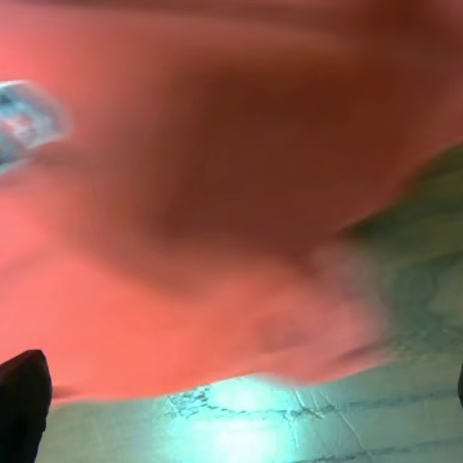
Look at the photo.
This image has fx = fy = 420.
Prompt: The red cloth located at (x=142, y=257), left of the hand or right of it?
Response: left

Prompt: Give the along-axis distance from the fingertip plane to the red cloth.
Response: 8.1 cm

